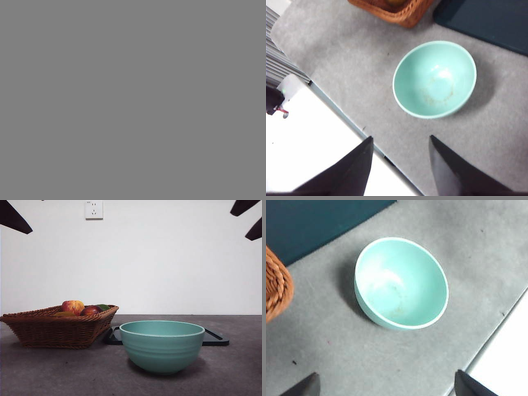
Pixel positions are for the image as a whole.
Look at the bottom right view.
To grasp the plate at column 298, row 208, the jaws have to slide left.
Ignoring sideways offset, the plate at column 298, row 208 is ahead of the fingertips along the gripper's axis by 29.2 cm.
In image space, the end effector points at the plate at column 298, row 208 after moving up.
